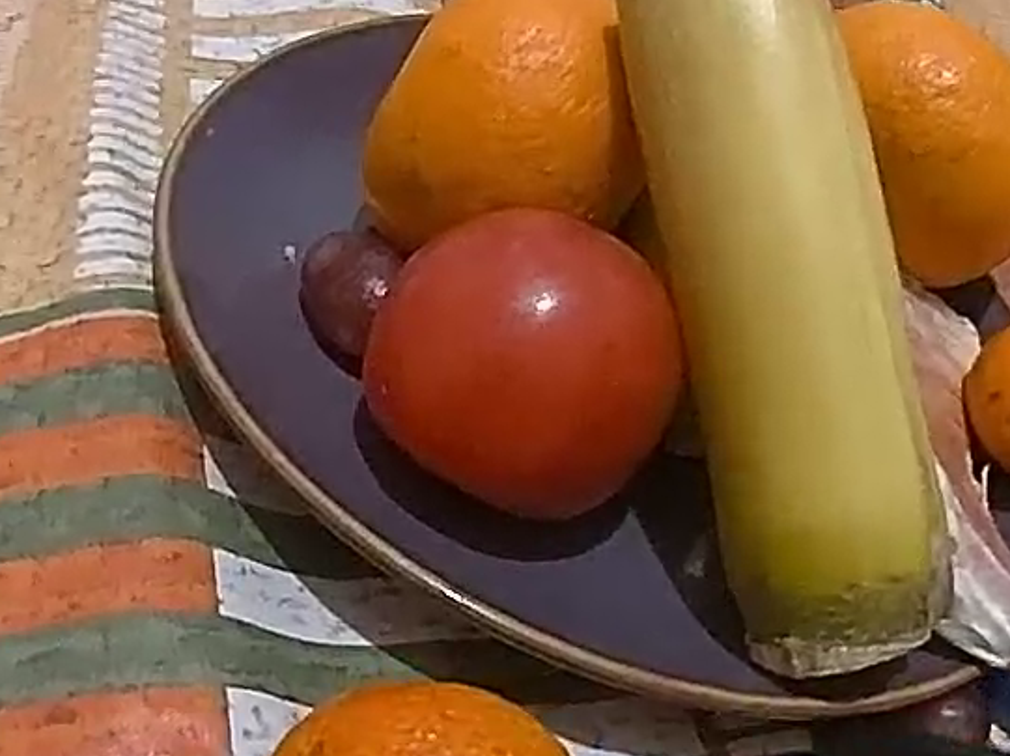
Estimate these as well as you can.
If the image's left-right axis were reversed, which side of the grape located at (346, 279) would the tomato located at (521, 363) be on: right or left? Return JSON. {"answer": "left"}
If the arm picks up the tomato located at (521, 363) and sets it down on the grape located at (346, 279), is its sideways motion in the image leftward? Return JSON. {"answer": "yes"}
